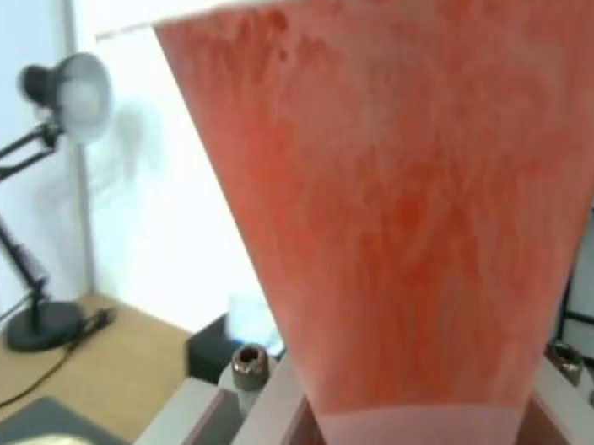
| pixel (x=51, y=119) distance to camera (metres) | 0.808 |
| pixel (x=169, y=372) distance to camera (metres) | 0.834 |
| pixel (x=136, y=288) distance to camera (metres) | 1.039 |
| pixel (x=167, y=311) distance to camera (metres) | 0.991 |
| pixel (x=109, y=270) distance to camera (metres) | 1.083 |
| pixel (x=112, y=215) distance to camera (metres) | 1.041 |
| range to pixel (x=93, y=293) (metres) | 1.113 |
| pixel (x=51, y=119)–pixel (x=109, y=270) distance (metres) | 0.361 |
